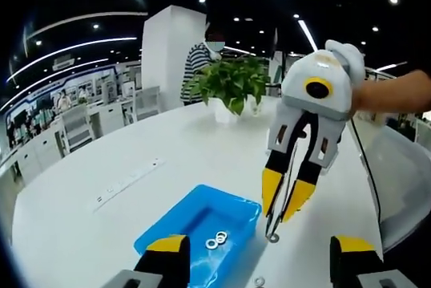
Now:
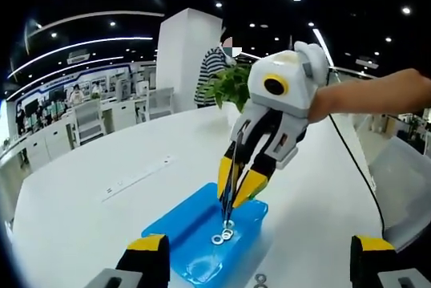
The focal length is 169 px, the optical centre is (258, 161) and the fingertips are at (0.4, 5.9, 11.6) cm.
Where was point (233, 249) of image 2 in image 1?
[229, 252]
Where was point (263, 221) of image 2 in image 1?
[258, 222]
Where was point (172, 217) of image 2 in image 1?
[165, 222]
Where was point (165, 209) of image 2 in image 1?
[158, 215]
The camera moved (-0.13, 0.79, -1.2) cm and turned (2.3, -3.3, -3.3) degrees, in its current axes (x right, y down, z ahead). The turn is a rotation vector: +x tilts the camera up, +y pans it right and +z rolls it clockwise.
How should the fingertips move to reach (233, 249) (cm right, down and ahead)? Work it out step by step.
Same point in image 1: (229, 252)
Lens distortion: too large to triangulate
Depth by eye: about 18.5 cm
Right of the camera: about -3.1 cm
Down from the camera: about 10.6 cm
From the fingertips = (right, down, depth) - fingertips = (-3.1, 10.6, 18.5) - (0.4, 5.9, 11.6) = (-3.5, 4.7, 6.9) cm
Between the fingers? no
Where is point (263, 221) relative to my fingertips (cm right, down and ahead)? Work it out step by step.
Same point in image 1: (258, 222)
Lens distortion: small
With the camera's turn undone = (258, 222) rotated by (-2.3, 3.3, 3.3) degrees = (264, 230)
Parallax in y = 230 - 221 = 9 px, too small to triangulate
Depth by eye: about 30.0 cm
Right of the camera: about 0.9 cm
Down from the camera: about 11.1 cm
From the fingertips = (right, down, depth) - fingertips = (0.9, 11.1, 30.0) - (0.4, 5.9, 11.6) = (0.5, 5.2, 18.4) cm
Between the fingers? no
